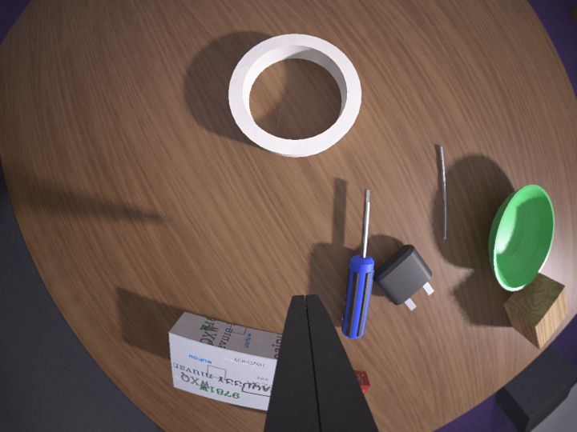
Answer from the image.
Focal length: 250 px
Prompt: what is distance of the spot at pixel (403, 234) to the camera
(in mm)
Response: around 204 mm

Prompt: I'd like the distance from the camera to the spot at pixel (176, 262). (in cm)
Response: around 21.5 cm

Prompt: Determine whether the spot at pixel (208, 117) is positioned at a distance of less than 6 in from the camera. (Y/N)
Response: N

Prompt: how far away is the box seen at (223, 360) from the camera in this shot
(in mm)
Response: around 187 mm

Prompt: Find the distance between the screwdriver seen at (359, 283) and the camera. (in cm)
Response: around 19.1 cm

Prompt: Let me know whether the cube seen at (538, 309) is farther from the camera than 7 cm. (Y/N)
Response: Y

